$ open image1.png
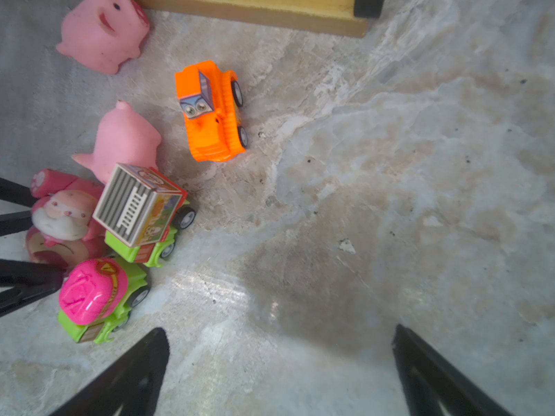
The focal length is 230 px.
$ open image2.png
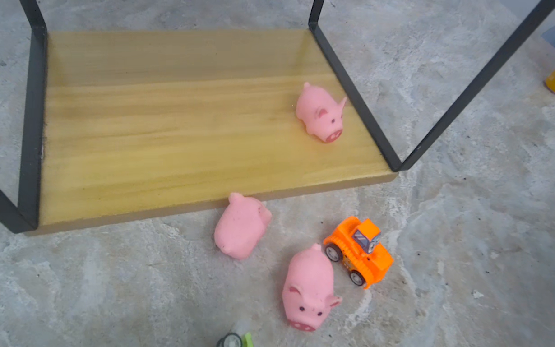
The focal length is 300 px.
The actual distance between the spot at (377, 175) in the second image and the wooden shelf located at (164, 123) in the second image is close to 7.2 inches.
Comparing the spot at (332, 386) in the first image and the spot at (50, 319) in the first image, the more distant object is the spot at (50, 319) in the first image.
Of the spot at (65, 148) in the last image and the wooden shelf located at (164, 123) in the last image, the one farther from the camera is the wooden shelf located at (164, 123) in the last image.
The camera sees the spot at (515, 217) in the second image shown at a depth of 11.7 inches.
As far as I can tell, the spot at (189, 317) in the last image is 7.0 inches from the camera.
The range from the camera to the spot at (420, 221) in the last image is 10.6 inches.
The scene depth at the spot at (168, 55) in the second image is 11.6 inches.
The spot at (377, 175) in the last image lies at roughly 10.7 inches from the camera.
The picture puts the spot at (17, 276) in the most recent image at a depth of 6.5 inches.
